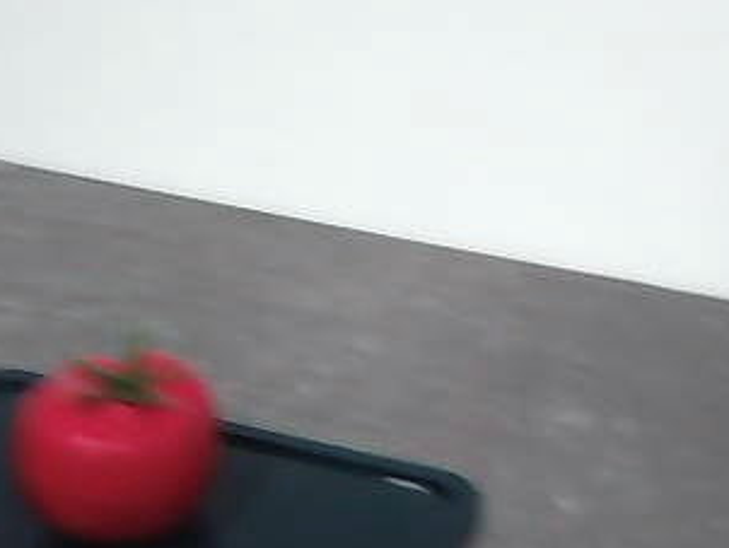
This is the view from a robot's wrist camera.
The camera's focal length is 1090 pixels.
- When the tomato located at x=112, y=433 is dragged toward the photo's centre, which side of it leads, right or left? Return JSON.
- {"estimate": "right"}
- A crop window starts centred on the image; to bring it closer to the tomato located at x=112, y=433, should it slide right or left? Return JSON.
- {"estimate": "left"}
